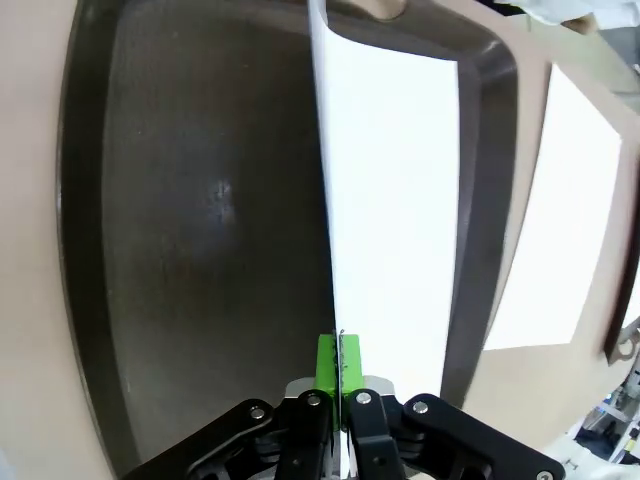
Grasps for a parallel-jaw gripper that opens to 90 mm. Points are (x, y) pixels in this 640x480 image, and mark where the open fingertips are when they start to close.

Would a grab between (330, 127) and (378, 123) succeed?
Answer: No

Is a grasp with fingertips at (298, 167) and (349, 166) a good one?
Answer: Yes

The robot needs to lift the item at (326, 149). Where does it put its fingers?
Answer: [[300, 170], [347, 166]]

